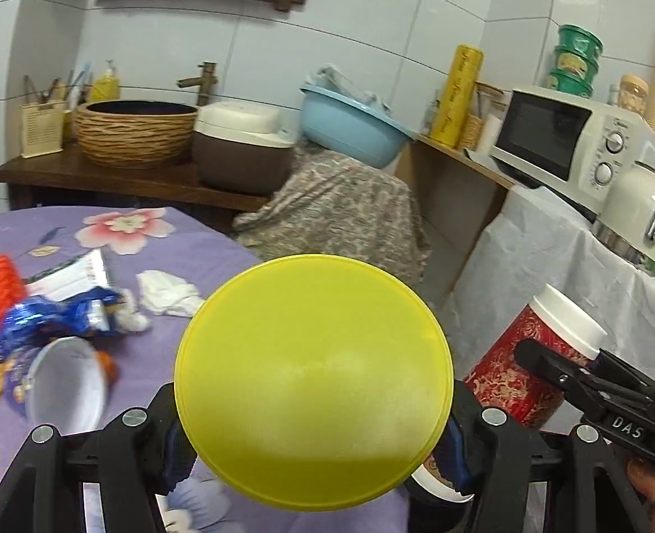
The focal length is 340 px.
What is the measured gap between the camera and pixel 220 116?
0.65 m

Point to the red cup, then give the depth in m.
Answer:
(520, 372), 0.176 m

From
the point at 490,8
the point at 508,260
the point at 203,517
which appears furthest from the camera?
the point at 490,8

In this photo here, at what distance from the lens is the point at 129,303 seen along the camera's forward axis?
1.069 ft

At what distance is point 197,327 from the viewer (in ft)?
0.28

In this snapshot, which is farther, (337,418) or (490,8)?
(490,8)

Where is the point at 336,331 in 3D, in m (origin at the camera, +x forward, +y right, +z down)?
(0.084, 0.002, 0.016)

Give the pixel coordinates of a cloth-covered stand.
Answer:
(336, 210)

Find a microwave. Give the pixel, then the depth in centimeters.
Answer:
(559, 138), 63.3 centimeters

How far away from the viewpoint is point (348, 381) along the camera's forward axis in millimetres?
77

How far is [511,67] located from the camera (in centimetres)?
88.7

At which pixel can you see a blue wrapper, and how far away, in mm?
(46, 322), 203 mm

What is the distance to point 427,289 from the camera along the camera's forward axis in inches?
50.68

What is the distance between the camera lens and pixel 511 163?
803 mm

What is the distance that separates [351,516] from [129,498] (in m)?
0.24

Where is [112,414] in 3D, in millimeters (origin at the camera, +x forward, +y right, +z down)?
(233, -184, 128)

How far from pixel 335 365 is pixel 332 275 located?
25 mm

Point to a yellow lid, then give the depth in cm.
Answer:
(314,378), 7.8 cm

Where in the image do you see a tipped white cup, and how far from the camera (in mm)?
(66, 384), 197 mm

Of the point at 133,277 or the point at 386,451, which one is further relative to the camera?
the point at 133,277

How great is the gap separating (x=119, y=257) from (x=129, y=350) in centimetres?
15.8

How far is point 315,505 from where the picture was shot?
0.07 m

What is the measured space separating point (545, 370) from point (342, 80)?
83.2 centimetres
